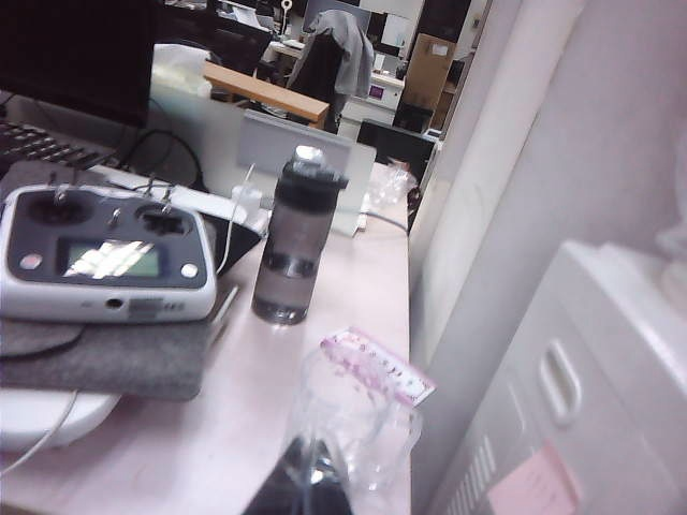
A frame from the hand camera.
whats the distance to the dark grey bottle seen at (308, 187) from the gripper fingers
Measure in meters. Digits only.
0.433
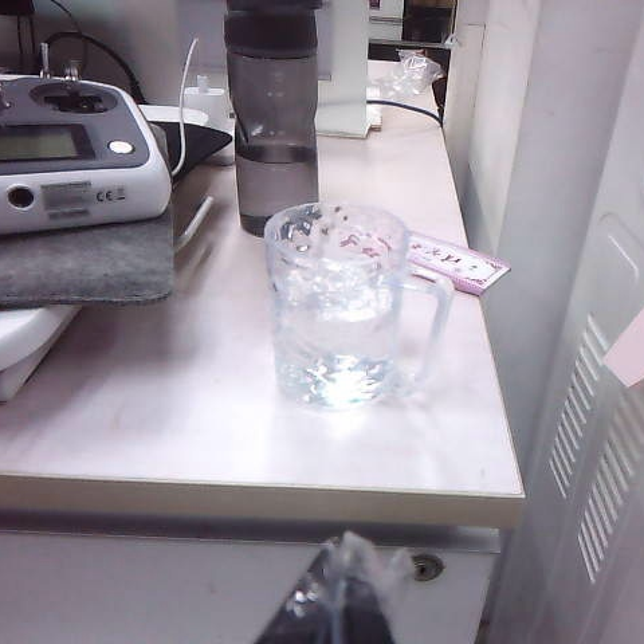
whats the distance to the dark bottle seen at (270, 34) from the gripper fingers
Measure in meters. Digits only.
0.441
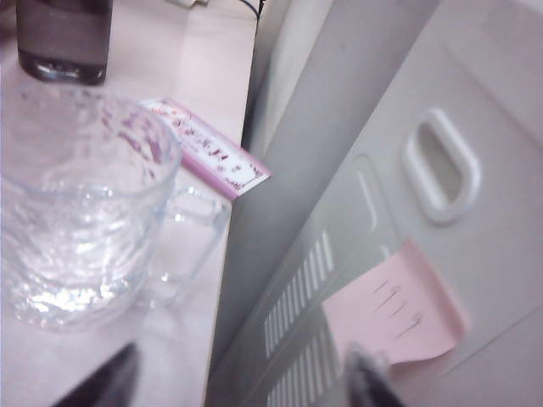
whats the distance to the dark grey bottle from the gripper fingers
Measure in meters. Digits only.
0.325
